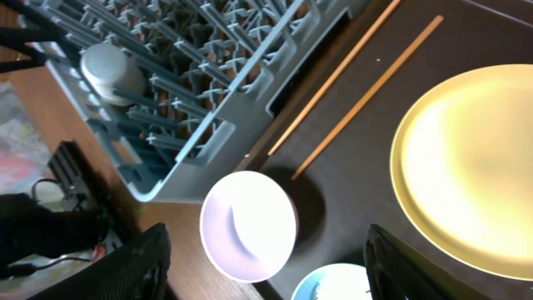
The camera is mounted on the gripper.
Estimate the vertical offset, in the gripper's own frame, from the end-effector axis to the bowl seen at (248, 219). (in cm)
down: 15.2 centimeters

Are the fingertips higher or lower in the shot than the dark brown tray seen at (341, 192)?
lower

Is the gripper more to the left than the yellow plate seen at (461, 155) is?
yes

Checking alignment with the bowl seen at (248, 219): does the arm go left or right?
left

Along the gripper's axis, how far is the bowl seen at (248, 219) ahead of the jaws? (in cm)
20.2 centimeters

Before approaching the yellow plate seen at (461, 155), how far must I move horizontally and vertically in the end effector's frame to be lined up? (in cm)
right: 19.1 centimeters; down: 4.3 centimeters

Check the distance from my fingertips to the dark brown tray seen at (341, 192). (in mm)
226 millimeters

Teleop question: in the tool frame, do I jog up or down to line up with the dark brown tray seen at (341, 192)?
down

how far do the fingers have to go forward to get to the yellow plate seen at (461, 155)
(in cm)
16.3 centimeters

